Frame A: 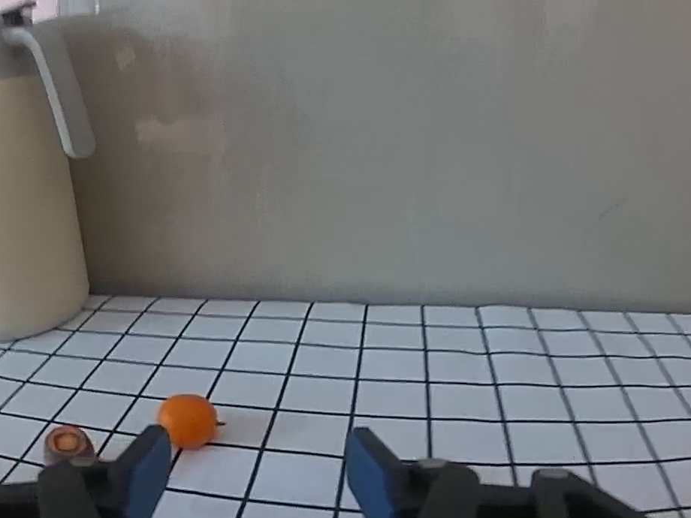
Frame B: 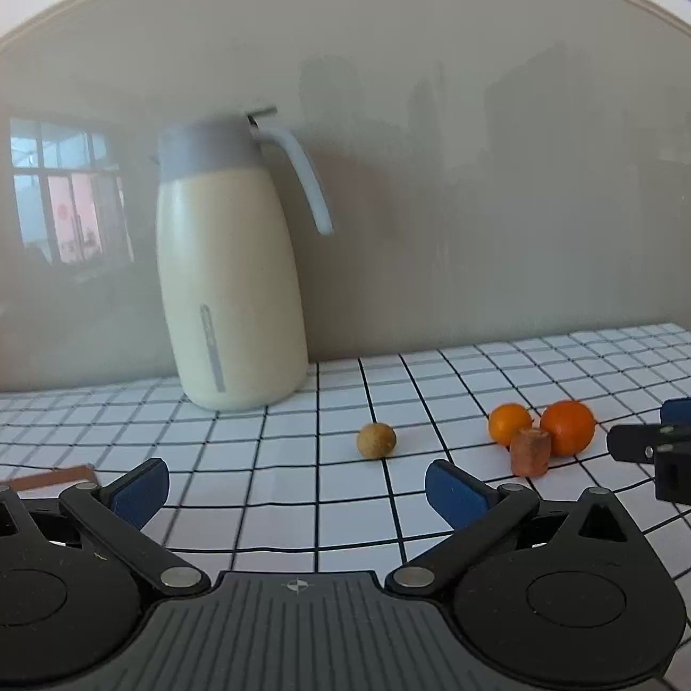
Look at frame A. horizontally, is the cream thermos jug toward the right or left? left
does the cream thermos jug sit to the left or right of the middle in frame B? left
